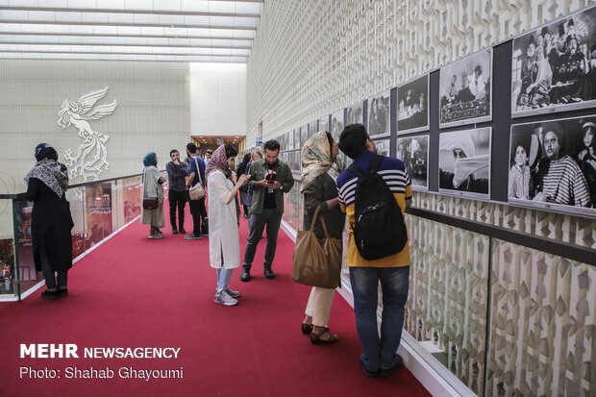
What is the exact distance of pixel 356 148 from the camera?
2.54 meters

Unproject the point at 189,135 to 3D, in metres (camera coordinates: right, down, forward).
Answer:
(-6.90, -4.05, 26.86)

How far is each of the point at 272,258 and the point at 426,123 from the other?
9.29 ft

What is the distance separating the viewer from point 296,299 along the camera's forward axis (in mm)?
4379

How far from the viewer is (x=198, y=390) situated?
2600 millimetres

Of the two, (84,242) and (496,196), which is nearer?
(496,196)

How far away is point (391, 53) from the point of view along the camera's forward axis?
384cm

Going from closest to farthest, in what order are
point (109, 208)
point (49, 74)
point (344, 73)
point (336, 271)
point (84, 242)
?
point (336, 271) < point (344, 73) < point (84, 242) < point (109, 208) < point (49, 74)

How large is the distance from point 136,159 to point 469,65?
26.6 metres

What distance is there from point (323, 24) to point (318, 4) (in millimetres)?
515

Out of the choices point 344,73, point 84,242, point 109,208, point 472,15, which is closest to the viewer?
point 472,15

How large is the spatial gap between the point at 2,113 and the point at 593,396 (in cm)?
3161

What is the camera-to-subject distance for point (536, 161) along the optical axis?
2.03m

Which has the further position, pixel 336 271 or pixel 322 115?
pixel 322 115

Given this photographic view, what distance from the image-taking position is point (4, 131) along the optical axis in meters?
26.0

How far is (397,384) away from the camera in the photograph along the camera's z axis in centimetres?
265

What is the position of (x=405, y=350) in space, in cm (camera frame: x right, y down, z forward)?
(74, 105, 292)

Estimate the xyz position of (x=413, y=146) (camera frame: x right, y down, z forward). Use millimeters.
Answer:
(905, -405, 3287)

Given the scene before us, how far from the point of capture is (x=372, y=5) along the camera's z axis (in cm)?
433

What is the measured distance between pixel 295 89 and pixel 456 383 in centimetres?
794

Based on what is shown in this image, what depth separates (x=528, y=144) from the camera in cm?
208

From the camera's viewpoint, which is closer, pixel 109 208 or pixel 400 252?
pixel 400 252

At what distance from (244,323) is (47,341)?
1556mm
